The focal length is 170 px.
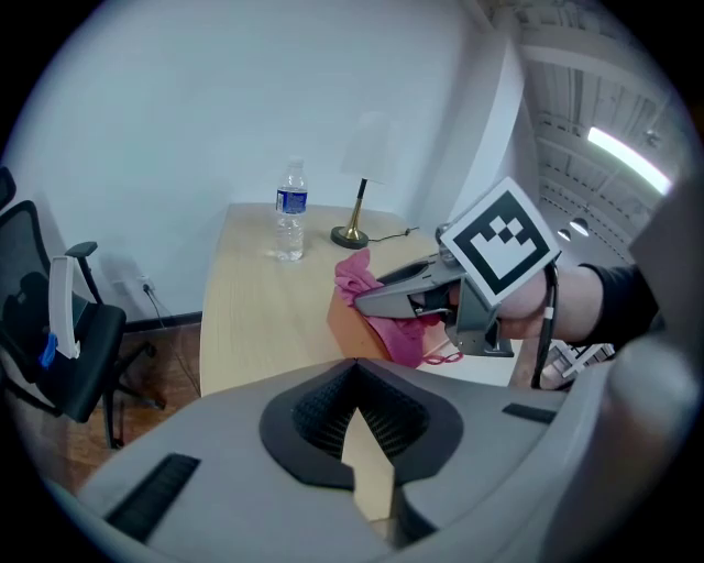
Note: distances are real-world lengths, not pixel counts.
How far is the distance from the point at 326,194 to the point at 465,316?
887mm

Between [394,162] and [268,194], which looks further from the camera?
[268,194]

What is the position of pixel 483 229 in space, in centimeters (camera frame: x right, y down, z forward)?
(8.3, -3.2, 8.9)

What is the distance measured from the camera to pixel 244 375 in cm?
17.0

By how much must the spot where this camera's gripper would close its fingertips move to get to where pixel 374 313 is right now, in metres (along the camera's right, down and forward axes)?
(0.014, -0.014, 0.067)

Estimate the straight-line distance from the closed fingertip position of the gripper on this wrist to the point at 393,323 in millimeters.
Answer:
69

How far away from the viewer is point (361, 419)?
0.546 feet

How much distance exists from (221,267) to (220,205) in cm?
51.8

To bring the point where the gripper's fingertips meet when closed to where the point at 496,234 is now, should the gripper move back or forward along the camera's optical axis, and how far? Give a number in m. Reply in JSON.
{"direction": "back", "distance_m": 0.025}

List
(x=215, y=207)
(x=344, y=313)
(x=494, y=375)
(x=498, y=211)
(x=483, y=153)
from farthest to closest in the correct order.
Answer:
(x=483, y=153) > (x=215, y=207) > (x=494, y=375) > (x=344, y=313) > (x=498, y=211)

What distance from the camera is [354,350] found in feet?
0.680

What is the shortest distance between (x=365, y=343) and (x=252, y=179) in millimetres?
806

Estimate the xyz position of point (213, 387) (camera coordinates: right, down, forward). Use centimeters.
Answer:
(-17.0, 13.4, 14.3)

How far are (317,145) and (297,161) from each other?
546 millimetres

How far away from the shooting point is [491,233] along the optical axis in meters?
0.087

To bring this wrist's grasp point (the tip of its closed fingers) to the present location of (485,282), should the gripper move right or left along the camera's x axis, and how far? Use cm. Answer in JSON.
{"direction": "right", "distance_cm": 8.1}

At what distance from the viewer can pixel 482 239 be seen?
9.0 cm

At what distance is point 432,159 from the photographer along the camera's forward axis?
986 millimetres

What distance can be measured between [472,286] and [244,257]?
0.427 meters

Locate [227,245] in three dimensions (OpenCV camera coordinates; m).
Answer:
(-0.332, -0.085, 0.368)

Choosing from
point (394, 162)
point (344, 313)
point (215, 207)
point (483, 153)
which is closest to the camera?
point (344, 313)

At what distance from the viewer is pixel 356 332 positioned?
0.656ft

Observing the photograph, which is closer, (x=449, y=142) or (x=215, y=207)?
(x=215, y=207)

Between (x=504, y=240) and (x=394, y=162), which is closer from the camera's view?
(x=504, y=240)

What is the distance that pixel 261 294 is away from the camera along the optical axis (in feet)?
0.931

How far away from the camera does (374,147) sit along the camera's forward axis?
350 millimetres

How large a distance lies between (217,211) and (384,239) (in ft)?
2.486
